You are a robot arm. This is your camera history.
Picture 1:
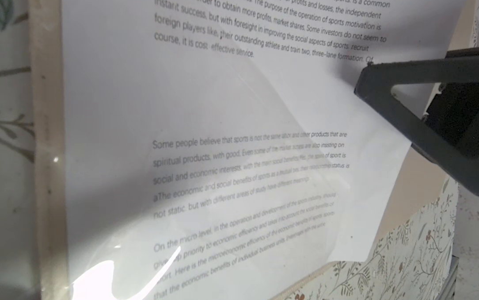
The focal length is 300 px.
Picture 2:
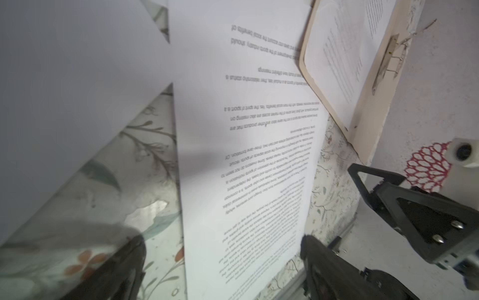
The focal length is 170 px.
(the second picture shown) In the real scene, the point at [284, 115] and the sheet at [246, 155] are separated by 55 mm, point to point.
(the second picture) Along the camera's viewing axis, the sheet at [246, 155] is 135 mm out.
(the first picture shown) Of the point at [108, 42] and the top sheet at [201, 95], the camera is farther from the top sheet at [201, 95].
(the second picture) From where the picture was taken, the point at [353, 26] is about 201 mm away.
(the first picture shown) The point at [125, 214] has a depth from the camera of 104 mm.
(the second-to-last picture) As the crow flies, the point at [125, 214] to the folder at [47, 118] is 42 mm.
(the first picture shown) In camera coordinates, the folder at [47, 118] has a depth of 81 mm.
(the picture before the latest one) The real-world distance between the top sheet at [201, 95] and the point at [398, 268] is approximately 348 mm.
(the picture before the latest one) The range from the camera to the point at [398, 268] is 373 mm.
